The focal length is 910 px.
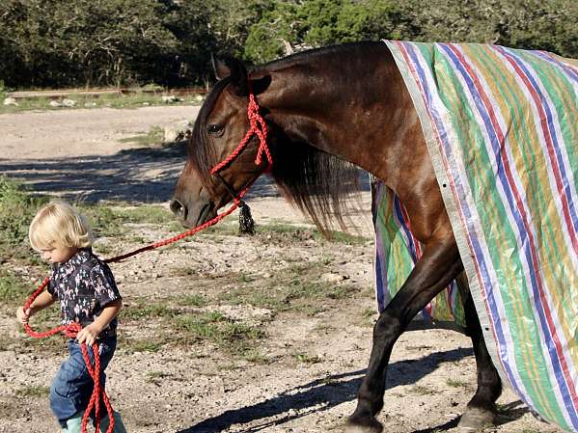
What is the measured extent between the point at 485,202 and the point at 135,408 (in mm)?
1998

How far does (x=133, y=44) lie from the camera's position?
92.9 ft

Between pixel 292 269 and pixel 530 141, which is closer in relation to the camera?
pixel 530 141

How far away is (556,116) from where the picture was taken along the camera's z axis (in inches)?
154

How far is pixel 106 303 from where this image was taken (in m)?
3.56

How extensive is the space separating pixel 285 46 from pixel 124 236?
2195 centimetres

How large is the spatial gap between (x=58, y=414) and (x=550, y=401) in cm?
202

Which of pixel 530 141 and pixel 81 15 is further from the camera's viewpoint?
pixel 81 15

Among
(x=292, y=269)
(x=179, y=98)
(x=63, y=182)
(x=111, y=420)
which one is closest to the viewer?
(x=111, y=420)

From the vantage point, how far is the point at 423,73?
3.86m

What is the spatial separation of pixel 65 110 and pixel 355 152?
1811 centimetres

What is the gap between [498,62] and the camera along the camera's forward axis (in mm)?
4020

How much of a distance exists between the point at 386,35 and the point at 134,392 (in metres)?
27.9

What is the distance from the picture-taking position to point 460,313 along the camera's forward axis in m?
4.81

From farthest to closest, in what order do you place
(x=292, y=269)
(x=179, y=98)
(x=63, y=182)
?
1. (x=179, y=98)
2. (x=63, y=182)
3. (x=292, y=269)

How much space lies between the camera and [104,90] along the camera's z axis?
25.9 metres

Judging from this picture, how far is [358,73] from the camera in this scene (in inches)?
158

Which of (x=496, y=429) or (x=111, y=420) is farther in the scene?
(x=496, y=429)

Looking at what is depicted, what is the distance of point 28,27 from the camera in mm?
26590

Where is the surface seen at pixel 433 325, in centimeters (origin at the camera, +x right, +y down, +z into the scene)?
(80, 60, 505)

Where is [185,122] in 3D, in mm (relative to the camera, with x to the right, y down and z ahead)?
(-2045, -1854, 18077)

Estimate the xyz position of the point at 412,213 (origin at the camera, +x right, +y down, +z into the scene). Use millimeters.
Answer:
(536, -13, 3959)

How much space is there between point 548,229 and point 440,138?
24.2 inches
